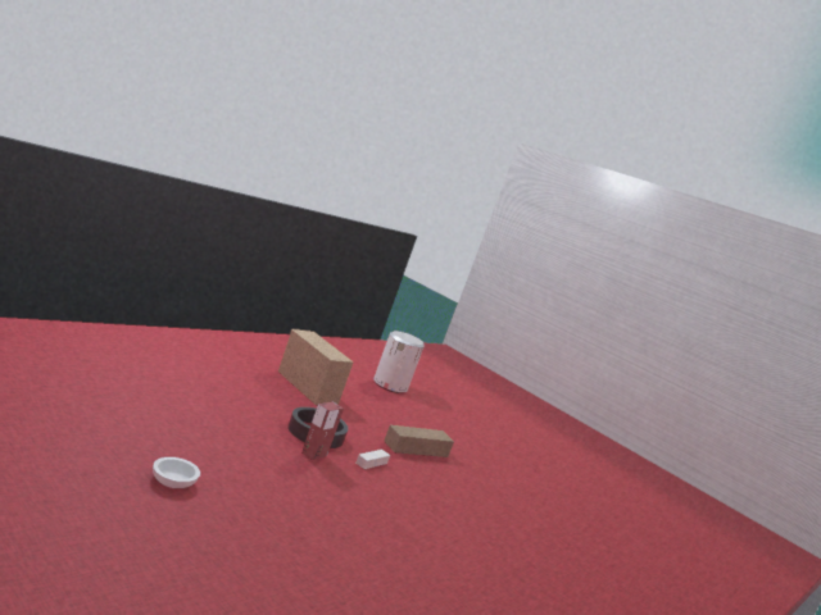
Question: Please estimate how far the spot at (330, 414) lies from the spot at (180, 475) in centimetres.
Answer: 23.5

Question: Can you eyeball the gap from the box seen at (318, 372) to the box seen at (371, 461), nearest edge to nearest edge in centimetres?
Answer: 17.8

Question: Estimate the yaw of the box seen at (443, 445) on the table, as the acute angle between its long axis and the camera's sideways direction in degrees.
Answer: 30

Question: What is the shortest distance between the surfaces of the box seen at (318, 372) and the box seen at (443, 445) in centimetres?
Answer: 12.6

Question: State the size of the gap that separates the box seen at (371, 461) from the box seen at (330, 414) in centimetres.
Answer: 4.6

